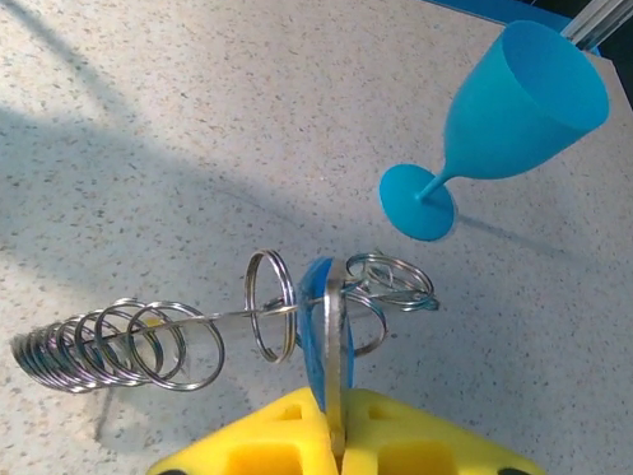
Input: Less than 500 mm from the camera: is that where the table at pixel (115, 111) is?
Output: Yes.
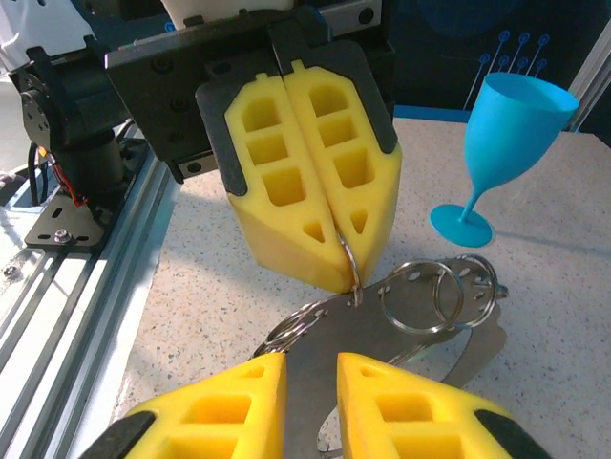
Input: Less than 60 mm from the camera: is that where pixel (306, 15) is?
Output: No.
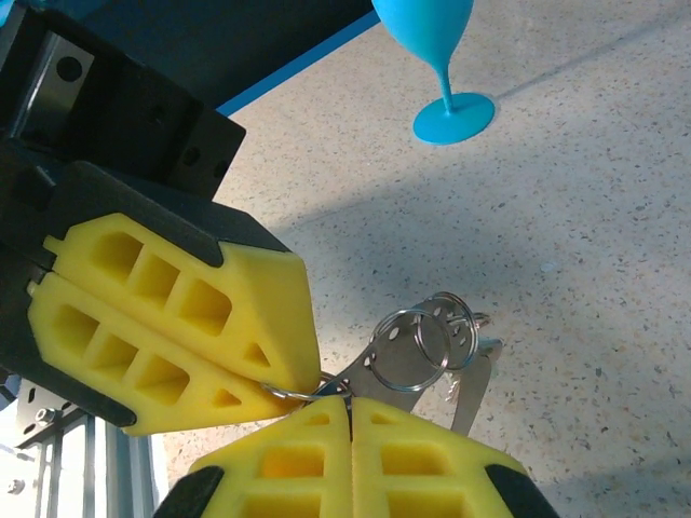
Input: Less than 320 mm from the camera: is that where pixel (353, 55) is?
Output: No.
